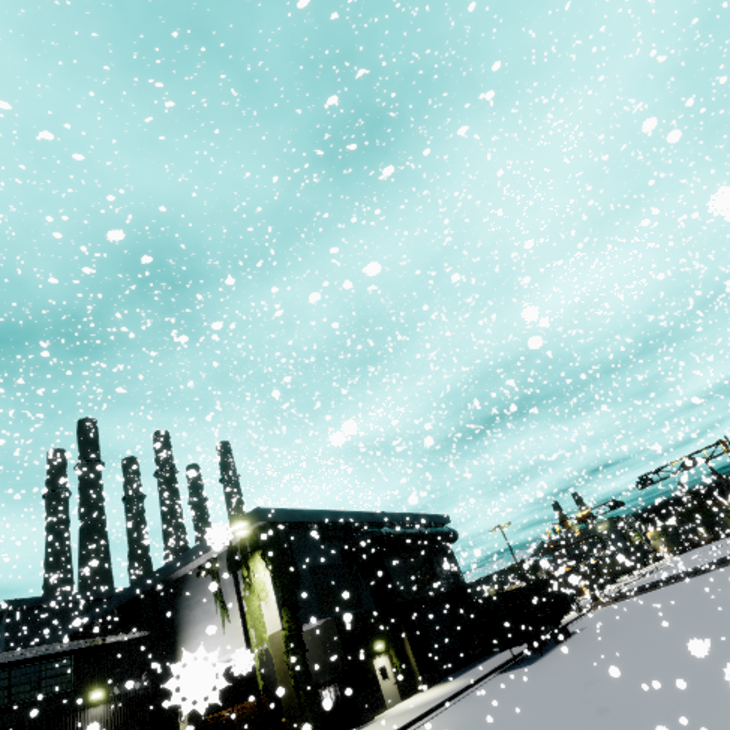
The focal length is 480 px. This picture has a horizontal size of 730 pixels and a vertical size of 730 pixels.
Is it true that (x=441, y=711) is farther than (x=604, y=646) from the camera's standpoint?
No

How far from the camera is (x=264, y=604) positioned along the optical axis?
22.5m

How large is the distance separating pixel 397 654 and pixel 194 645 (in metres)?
11.6

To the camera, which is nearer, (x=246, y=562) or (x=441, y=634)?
(x=246, y=562)

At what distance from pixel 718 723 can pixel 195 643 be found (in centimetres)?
2454

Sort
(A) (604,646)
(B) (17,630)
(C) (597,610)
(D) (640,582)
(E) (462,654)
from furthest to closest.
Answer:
(D) (640,582)
(C) (597,610)
(B) (17,630)
(E) (462,654)
(A) (604,646)

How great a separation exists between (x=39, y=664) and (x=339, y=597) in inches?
586

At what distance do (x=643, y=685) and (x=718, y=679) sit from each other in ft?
5.94

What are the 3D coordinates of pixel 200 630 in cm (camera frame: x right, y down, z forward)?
(-911, 1463, 2527)

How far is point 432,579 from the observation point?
1398 inches

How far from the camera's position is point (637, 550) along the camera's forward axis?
78.0m

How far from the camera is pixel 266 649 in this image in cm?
2732

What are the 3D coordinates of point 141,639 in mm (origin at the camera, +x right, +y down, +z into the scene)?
(-12525, 15380, 25575)

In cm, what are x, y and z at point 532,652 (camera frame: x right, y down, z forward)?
(1028, 1793, 2917)

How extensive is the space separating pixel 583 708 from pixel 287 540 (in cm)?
1658

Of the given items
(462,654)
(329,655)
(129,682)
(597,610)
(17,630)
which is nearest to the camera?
(129,682)

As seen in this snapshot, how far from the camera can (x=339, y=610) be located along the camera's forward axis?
2604 cm

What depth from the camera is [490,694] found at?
781 inches

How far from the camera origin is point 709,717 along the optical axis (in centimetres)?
901

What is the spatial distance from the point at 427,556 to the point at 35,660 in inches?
1004

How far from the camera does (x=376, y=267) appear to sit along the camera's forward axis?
15.1 ft

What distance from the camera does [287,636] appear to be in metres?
21.6

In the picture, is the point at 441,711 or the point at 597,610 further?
the point at 597,610
